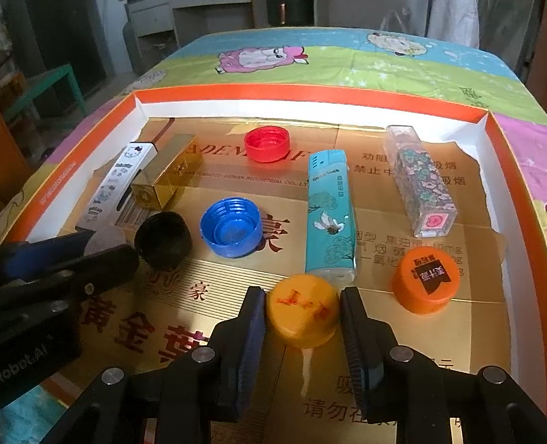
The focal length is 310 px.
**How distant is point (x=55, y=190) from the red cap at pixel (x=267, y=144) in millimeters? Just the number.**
160

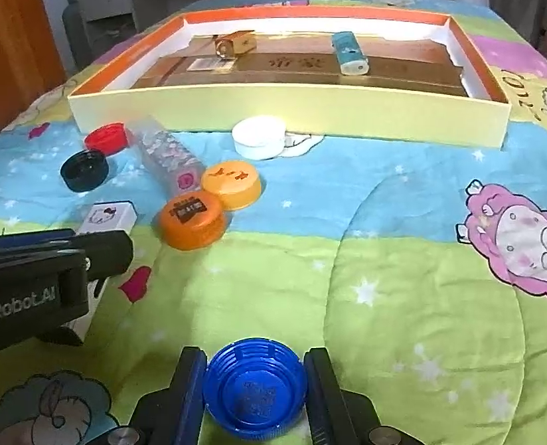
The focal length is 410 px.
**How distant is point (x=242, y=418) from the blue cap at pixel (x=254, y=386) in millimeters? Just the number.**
10

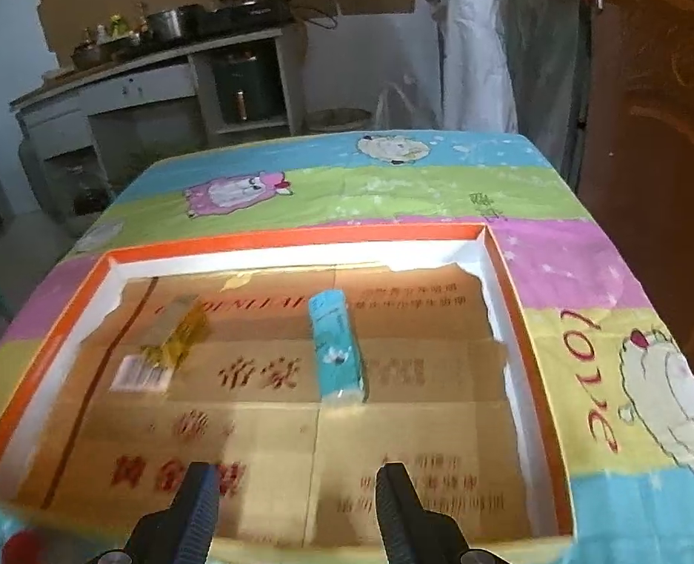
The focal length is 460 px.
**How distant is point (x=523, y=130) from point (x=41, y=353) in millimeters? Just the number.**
1612

